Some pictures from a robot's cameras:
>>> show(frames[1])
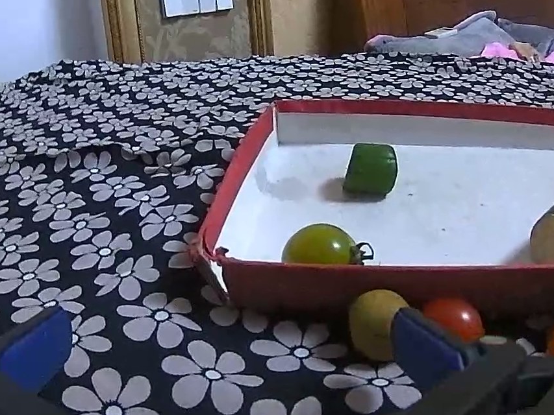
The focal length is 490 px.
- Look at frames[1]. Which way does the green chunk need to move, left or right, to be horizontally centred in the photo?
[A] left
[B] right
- A
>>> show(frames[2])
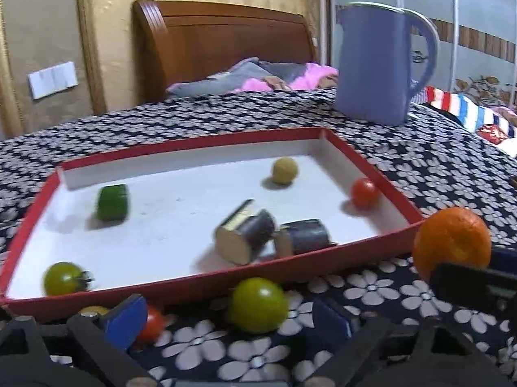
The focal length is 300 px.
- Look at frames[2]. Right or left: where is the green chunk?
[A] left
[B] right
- A
